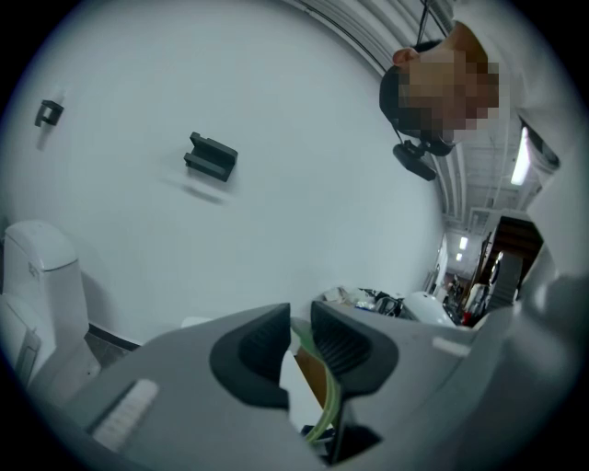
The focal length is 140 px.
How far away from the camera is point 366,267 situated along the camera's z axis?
97.4cm

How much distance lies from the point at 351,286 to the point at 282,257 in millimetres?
599

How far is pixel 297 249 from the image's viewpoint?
2.241 feet

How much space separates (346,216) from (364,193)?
0.219 m

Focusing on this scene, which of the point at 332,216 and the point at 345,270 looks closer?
the point at 332,216

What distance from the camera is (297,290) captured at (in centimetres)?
73.5

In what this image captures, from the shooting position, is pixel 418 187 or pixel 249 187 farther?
pixel 418 187

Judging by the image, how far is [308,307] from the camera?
2.631ft

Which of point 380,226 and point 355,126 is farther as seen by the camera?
point 380,226

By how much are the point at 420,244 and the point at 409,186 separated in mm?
890

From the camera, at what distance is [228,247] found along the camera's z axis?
0.540 m

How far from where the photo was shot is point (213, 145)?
362 millimetres

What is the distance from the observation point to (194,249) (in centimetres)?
47.9

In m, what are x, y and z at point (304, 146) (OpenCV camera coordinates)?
(0.033, -0.423, 0.590)

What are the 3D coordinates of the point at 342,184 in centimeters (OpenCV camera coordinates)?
(25.4, -28.8, 72.7)

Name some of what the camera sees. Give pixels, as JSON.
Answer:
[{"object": "thin green handle", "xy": [330, 387]}]

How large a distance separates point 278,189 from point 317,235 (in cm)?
30.3

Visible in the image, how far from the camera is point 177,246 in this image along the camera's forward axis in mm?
445
